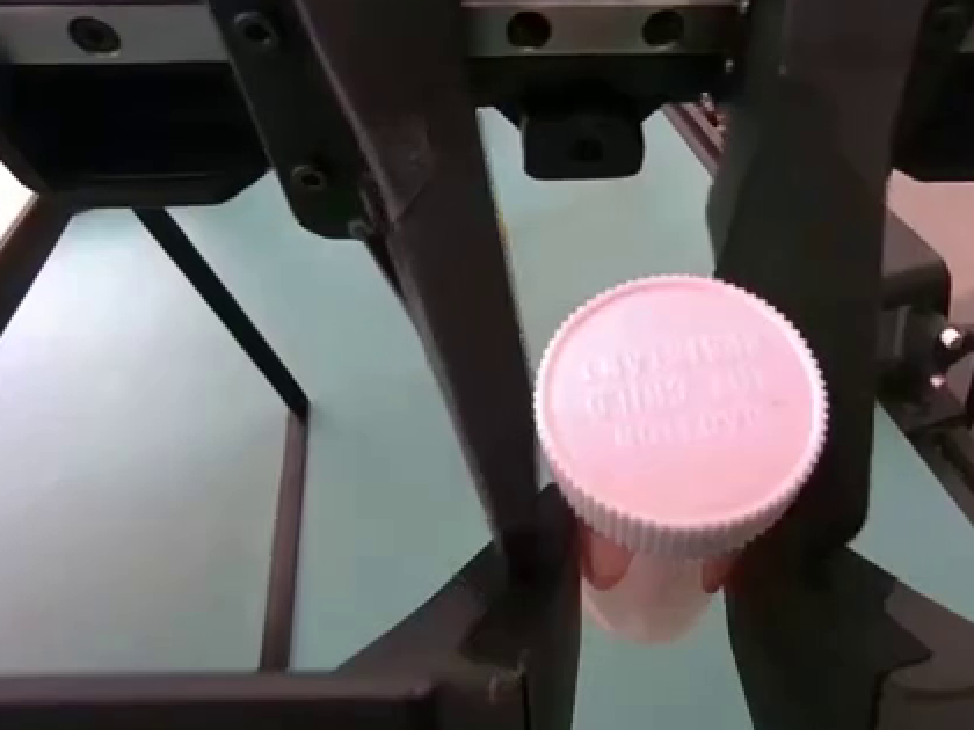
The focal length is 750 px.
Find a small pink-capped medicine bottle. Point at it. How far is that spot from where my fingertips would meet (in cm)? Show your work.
Where the fingertips would meet: at (653, 518), depth ≈ 11.0 cm
Small pink-capped medicine bottle: at (678, 376), depth ≈ 6.7 cm
Ahead = object depth - fingertip depth = 6.7 - 11.0 = -4.3 cm
Right of the fingertips ≈ -0.2 cm
Down from the fingertips ≈ -2.0 cm
Straight-line distance = √(ahead² + right² + down²) = √((-4.3)² + (-0.2)² + (-2.0)²) = 4.7 cm
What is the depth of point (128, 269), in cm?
51.8
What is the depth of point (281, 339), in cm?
40.8
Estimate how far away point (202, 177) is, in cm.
11.7
